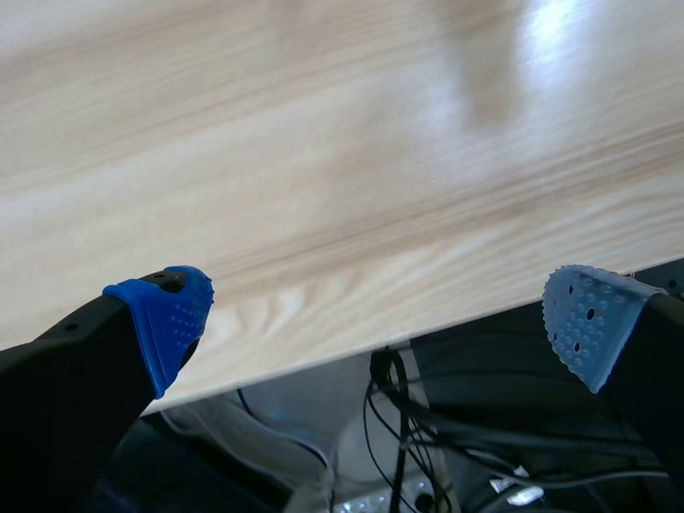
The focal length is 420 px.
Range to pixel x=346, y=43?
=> 198 millimeters
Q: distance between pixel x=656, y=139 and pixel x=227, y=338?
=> 206 millimeters
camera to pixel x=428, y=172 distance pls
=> 187 millimeters
